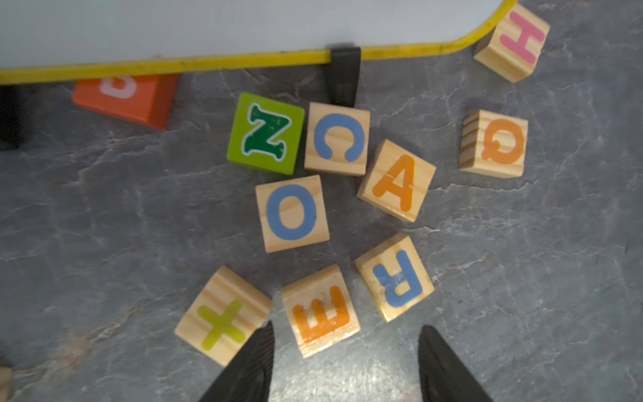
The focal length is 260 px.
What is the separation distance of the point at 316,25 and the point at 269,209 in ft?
0.25

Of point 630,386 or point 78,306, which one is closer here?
point 78,306

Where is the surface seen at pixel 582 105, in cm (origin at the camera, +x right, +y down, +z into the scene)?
(16.6, -5.6, 15.6)

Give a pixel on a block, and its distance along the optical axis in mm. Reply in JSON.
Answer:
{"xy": [396, 181], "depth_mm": 130}

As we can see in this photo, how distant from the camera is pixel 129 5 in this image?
0.09 m

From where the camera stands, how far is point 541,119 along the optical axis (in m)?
0.15

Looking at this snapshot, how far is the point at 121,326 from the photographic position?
130 millimetres

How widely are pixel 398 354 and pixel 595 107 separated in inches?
7.45

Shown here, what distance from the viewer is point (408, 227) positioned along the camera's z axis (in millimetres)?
145

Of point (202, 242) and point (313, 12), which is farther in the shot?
point (202, 242)

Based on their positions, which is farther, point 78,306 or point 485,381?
point 485,381

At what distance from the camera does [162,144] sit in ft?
0.43

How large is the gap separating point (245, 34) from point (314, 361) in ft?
0.48

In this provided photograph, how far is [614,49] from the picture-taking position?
0.16 metres

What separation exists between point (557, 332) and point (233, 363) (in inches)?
7.37

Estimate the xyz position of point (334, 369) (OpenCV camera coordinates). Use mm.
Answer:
(7, 83, 141)

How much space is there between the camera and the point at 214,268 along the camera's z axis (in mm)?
135

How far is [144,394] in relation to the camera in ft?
0.43
